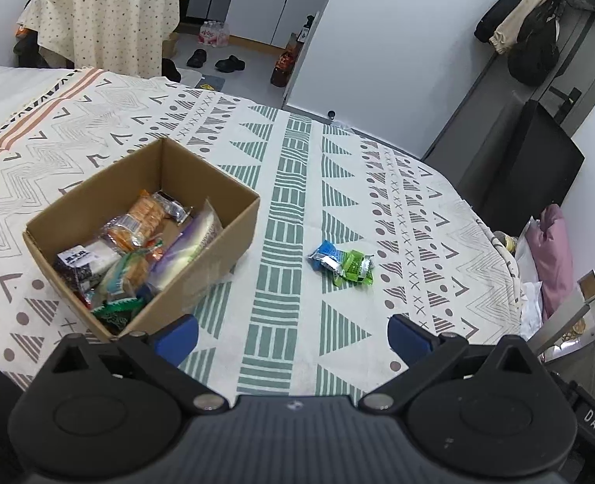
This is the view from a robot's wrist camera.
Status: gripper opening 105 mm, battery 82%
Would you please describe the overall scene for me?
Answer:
A table covered with a patterned cloth stands in a room, with a cardboard box of wrapped items on the left and small shiny packets near the middle. Dark gripper parts with blue pads reach in from the bottom edge. In the background there are a white panel, some dark shoes on the floor, and items hanging at the upper right.
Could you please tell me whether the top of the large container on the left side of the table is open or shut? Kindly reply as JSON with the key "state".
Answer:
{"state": "open"}
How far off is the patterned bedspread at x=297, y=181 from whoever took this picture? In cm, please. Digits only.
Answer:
49.4
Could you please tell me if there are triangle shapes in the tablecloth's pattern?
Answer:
Yes, the tablecloth's pattern includes triangle shapes.
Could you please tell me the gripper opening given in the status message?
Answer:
The gripper opening is given as 105 mm.
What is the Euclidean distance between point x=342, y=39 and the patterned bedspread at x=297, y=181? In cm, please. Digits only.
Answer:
117.6
